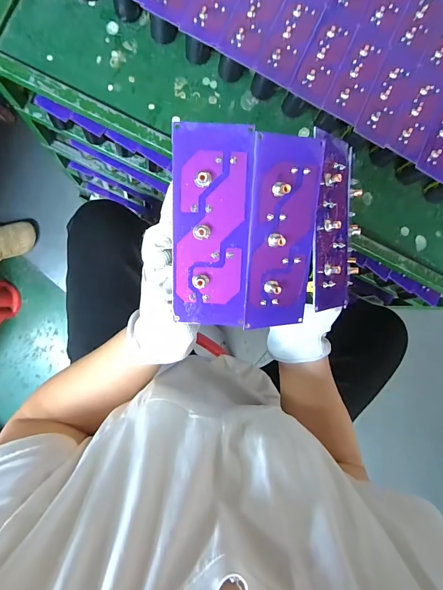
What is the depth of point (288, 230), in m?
0.236
